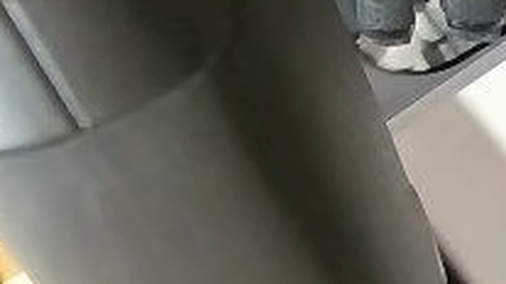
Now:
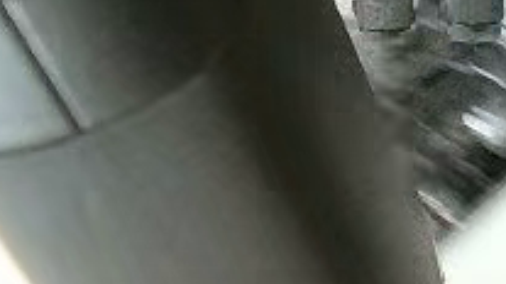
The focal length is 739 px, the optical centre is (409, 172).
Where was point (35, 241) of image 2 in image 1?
on the gripper
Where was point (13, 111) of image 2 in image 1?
on the gripper
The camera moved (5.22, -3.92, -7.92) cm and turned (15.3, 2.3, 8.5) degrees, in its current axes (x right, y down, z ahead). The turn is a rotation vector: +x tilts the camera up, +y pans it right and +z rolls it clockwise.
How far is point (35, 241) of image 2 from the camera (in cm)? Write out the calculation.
Same point in image 1: it moves with the camera, so can't triangulate
Estimated depth ≈ 6.0 cm
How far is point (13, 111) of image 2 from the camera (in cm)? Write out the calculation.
Same point in image 1: it moves with the camera, so can't triangulate
Estimated depth ≈ 5.2 cm
